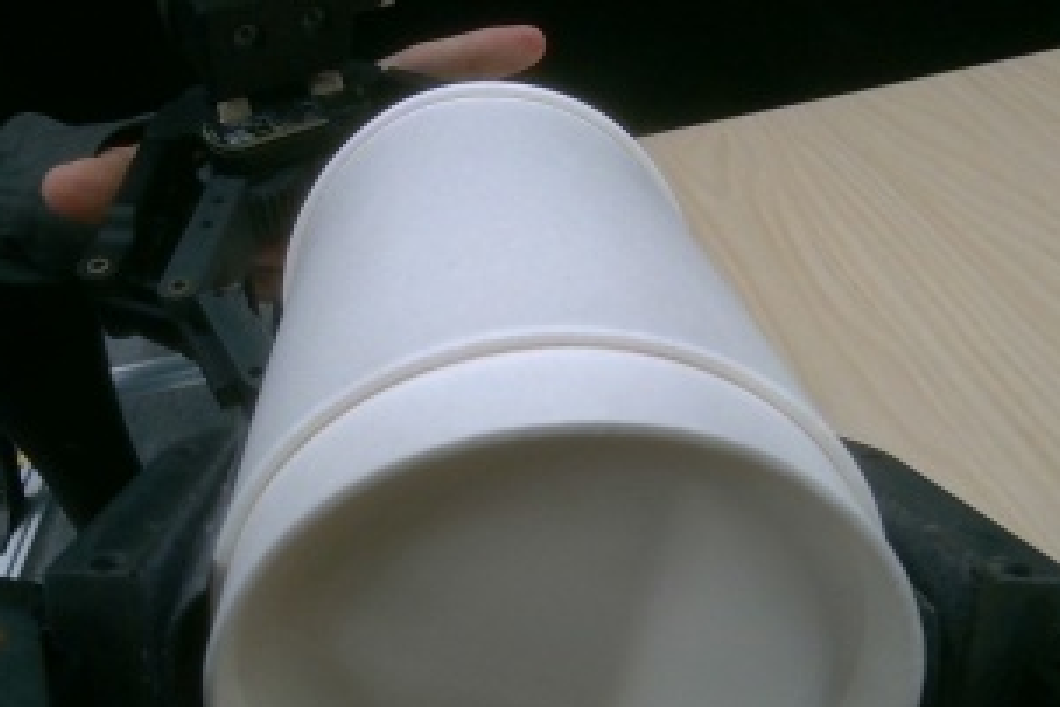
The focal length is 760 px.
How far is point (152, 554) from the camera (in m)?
0.068
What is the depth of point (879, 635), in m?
0.067
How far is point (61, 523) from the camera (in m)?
1.161
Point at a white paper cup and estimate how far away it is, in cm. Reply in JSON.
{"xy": [564, 624], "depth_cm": 6.9}
